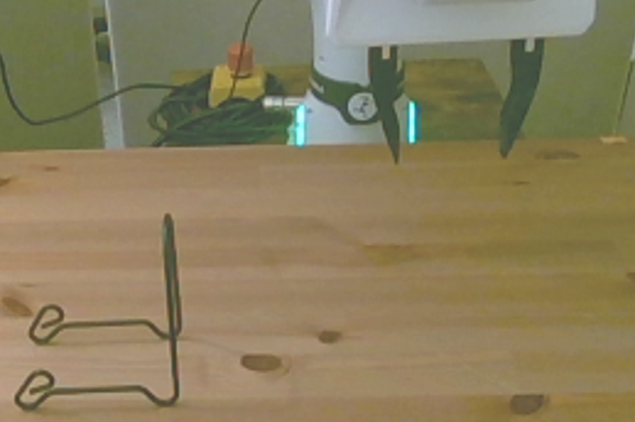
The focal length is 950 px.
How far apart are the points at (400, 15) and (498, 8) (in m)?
0.071
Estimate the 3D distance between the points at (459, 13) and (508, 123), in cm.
10.1
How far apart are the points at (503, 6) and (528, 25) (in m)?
0.024
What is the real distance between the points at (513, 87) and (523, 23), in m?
0.052
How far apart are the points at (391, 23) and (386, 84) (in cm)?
5.0
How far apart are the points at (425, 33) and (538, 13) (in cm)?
8.2
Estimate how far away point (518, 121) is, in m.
0.742
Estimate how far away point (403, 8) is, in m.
0.698
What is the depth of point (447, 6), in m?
0.696
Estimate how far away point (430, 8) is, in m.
0.698
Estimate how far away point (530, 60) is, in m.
0.720
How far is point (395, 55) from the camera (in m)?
0.721
